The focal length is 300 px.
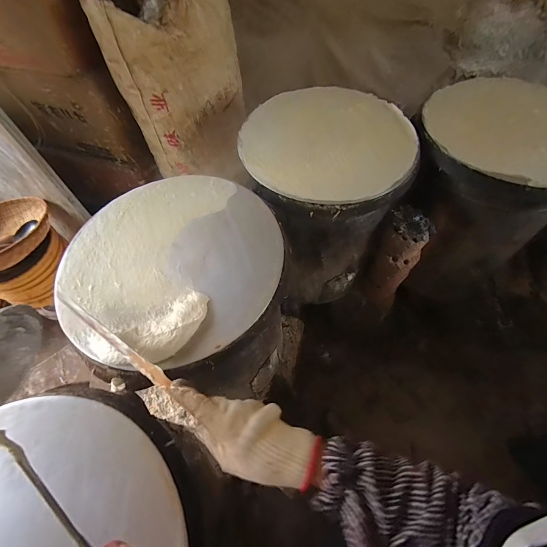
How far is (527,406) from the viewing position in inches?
42.57

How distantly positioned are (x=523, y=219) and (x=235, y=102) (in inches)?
31.40

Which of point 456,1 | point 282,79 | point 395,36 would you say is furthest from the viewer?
point 282,79

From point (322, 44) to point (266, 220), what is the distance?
0.68 metres

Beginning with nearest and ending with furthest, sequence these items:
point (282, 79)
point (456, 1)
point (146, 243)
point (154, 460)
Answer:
1. point (154, 460)
2. point (146, 243)
3. point (456, 1)
4. point (282, 79)

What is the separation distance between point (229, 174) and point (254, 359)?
2.047ft

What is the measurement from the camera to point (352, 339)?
1.25 m

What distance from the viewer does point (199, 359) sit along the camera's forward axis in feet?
1.46

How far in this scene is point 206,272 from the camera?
1.658ft

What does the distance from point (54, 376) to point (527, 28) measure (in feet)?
6.33

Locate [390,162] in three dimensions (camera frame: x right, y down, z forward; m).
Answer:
(0.240, -0.227, 0.619)

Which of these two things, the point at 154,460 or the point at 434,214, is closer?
the point at 154,460

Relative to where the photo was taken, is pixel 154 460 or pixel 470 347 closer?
pixel 154 460

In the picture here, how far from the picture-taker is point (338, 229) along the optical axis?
0.63m

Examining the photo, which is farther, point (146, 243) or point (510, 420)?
point (510, 420)

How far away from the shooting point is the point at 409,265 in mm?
788

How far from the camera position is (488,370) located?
1.13m

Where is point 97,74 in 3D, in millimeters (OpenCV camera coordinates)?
(-493, -558, 850)

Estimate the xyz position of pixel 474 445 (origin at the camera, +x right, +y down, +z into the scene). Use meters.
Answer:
(0.765, 0.657, 1.154)

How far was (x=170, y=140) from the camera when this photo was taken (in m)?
0.87

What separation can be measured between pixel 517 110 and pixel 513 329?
0.63m

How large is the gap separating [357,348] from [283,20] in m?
1.13

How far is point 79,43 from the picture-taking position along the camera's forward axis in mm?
781
